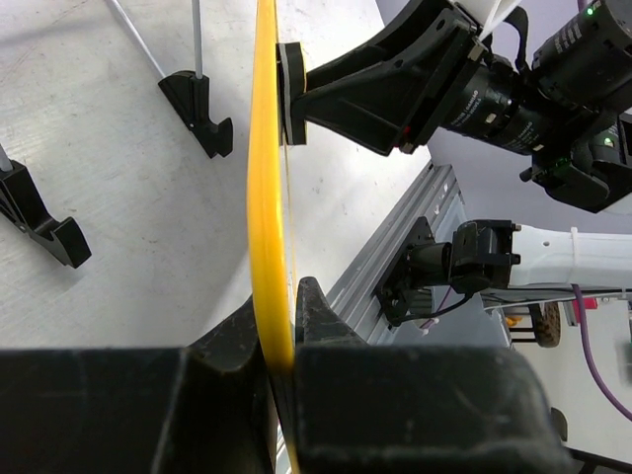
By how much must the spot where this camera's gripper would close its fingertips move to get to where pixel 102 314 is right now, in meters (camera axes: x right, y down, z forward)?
(-0.130, 0.032, 0.103)

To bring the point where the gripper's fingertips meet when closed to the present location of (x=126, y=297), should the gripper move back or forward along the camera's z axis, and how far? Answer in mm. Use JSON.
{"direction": "forward", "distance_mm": 117}

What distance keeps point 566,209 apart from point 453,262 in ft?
1.190

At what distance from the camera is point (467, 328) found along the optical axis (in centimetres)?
74.7

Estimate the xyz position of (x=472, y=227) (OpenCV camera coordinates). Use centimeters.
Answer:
(21.2, -1.7, 50.0)

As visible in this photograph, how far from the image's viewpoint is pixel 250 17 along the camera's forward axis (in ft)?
1.289

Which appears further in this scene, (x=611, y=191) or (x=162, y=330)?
(x=611, y=191)

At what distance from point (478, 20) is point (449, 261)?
0.331m

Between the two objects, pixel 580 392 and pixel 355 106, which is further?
pixel 580 392

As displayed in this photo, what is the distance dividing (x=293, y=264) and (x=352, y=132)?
6.12 inches

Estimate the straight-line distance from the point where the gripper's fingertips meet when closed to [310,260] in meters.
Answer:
0.270

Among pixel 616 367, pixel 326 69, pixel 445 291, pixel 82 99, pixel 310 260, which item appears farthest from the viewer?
pixel 616 367

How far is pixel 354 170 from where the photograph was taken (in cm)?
50.5

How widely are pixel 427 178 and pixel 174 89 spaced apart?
505 millimetres

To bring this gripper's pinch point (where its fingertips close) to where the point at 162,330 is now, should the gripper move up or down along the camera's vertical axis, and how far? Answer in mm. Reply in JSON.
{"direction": "down", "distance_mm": 49}

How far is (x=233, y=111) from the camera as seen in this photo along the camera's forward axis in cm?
36.1

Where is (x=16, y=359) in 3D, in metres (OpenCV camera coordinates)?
(-0.026, 0.011, 0.034)

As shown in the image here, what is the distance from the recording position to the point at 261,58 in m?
0.102

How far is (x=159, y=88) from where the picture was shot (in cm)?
30.4

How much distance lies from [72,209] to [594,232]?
2.668ft

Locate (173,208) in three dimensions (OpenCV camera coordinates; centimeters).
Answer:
(-10.5, -2.5, 30.1)

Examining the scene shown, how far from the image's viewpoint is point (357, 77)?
10.48 inches

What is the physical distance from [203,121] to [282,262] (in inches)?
10.94

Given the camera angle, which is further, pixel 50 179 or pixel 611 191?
pixel 611 191

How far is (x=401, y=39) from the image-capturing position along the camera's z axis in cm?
28.5

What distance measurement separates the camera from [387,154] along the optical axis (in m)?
0.294

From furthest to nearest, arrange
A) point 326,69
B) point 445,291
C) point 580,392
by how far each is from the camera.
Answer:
point 580,392 > point 445,291 > point 326,69
